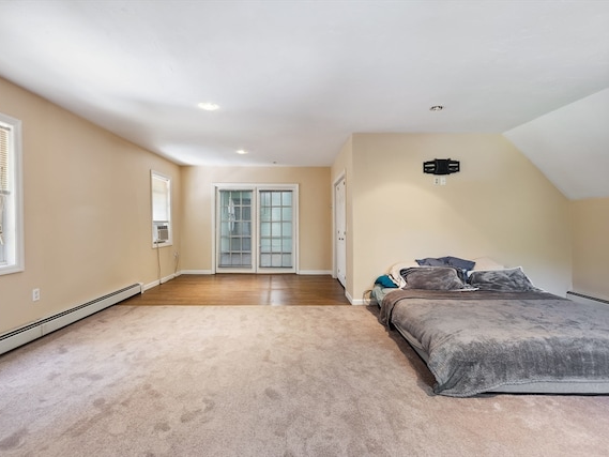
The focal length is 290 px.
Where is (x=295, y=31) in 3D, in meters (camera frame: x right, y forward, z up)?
(-0.05, 1.94, 1.30)

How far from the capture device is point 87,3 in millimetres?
1719

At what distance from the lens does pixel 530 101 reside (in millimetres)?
3025

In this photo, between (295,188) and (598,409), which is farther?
(295,188)

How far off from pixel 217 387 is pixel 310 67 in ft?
8.31

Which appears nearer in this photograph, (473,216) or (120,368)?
(120,368)

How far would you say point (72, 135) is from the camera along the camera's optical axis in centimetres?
347

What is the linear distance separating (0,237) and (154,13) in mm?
2468

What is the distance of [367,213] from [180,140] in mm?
3026

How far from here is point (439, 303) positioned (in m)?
2.83

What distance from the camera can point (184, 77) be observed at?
2.57 meters

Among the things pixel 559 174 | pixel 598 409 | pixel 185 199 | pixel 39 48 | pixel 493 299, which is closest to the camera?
pixel 598 409

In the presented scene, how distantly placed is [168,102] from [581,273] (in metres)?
5.70

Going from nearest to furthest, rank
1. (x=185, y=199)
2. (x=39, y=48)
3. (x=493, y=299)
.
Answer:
1. (x=39, y=48)
2. (x=493, y=299)
3. (x=185, y=199)

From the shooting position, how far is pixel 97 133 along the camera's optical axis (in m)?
3.91

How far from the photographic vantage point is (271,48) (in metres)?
2.14

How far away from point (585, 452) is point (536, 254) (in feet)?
11.1

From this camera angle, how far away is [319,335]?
3023 millimetres

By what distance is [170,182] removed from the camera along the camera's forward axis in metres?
6.09

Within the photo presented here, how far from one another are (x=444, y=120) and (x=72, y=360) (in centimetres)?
454

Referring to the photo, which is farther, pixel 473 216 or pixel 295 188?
pixel 295 188

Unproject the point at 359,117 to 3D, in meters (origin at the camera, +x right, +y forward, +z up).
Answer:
(0.65, 3.48, 1.32)

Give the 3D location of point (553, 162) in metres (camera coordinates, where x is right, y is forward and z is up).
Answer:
(3.30, 3.83, 0.88)
